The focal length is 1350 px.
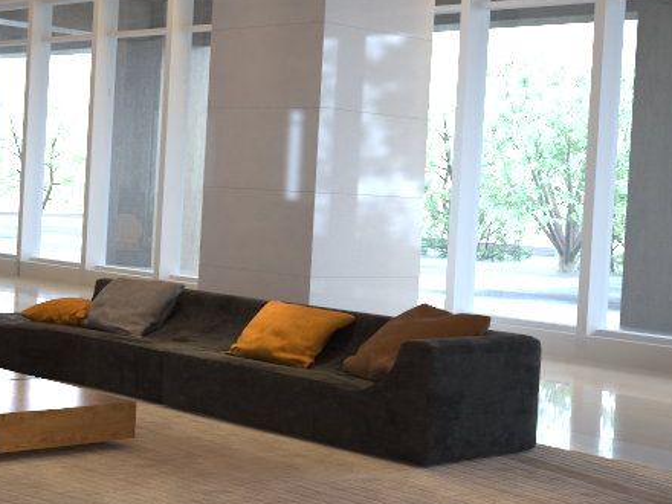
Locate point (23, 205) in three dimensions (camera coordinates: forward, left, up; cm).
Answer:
(1682, 393, 58)

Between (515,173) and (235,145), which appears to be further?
(515,173)

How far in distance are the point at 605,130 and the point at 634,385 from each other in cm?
241

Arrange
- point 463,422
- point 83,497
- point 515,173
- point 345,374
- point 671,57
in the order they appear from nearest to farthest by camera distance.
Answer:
point 83,497, point 463,422, point 345,374, point 671,57, point 515,173

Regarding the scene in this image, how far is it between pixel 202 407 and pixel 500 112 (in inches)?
224

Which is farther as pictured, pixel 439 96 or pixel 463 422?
pixel 439 96

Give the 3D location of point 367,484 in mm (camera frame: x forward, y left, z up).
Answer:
(5798, -129, -987)

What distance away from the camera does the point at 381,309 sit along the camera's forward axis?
10.6 m

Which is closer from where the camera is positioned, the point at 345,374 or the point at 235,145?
the point at 345,374

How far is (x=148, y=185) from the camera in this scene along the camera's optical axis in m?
15.5

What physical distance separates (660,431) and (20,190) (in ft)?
35.7

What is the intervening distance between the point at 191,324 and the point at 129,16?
8.26m

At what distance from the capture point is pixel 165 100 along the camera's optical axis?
1492 cm

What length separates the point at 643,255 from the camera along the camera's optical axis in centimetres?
1112

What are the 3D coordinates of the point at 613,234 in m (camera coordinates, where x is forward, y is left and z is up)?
(11.31, -2.27, 0.15)

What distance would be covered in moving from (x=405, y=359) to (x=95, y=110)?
33.8 feet

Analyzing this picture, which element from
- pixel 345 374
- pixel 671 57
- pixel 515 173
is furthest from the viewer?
pixel 515 173

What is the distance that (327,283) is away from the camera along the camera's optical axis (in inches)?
398

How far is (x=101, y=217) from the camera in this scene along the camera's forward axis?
1603cm

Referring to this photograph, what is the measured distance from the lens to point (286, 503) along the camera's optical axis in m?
5.36

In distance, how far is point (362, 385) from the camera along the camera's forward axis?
21.9 feet

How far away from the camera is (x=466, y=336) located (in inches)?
259

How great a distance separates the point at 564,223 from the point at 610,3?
1869mm
